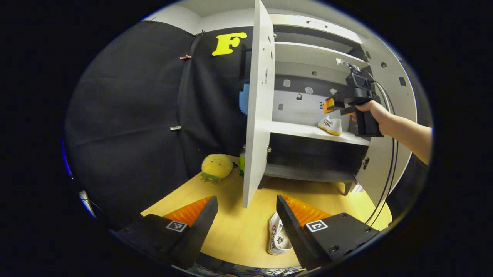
In the real scene, the yellow desk at 231,231 and the yellow plush toy at 217,167 are separated by 333 millimetres, point to point.
The width of the yellow plush toy at 217,167 is 153 millimetres.
Looking through the camera, the yellow desk at 231,231 is about 285 millimetres away.
